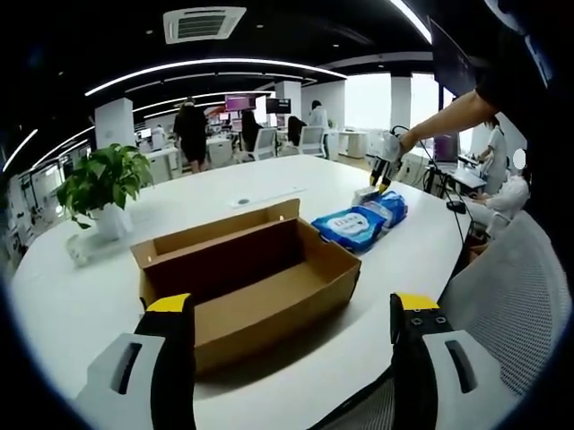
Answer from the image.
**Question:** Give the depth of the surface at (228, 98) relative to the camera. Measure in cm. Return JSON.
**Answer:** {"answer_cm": 279.3}

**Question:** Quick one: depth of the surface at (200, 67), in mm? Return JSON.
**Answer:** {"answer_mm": 3461}

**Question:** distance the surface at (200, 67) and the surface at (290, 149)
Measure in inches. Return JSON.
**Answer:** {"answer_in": 146.6}

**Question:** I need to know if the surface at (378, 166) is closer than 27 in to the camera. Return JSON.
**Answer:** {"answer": true}

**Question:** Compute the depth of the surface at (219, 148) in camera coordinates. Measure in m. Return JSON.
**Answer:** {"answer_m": 2.894}

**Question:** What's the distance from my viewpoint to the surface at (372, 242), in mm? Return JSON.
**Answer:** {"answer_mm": 414}

